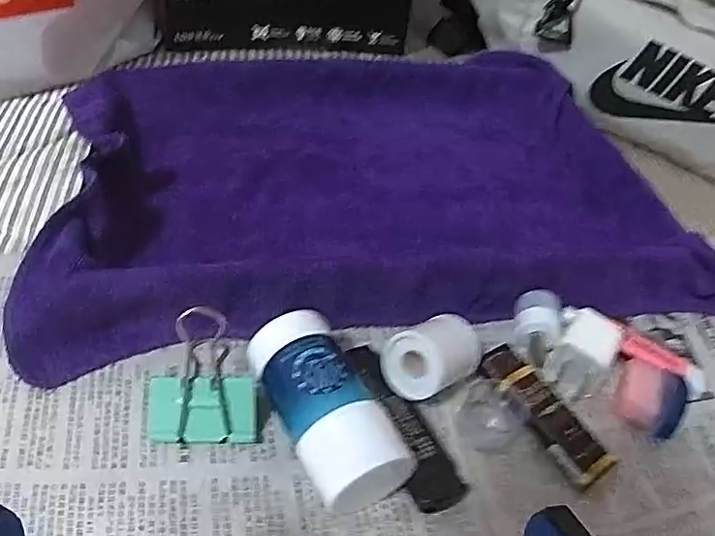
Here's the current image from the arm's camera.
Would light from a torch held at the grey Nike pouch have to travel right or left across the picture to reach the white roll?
left
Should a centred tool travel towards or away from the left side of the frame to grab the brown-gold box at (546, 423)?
away from
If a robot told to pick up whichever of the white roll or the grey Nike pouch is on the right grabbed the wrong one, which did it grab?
the white roll
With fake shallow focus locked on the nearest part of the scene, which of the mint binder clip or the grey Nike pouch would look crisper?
the mint binder clip
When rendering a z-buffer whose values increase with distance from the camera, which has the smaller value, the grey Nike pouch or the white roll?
the white roll
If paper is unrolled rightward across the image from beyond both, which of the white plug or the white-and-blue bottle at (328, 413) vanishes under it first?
the white-and-blue bottle
